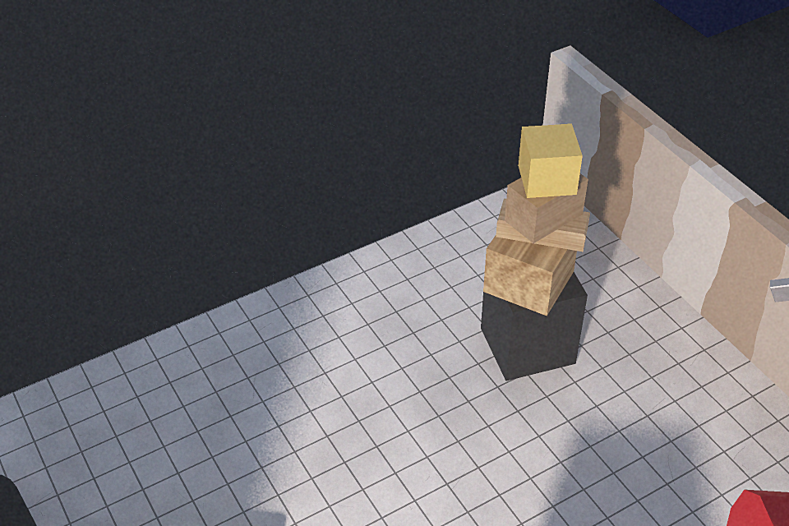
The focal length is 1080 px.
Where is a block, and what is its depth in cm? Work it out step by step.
Pixel: (550, 160)
Endpoints: (548, 125), (552, 195)
Span in pixels = √((552 - 548)² + (195 - 125)²) = 70 px
True span ≈ 4.5 cm
Distance from the camera = focal length · true span / span in pixels = 1080 · 4.5 / 70 = 69.4 cm
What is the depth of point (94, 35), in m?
2.664
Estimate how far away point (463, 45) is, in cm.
262.0
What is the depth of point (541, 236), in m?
0.716
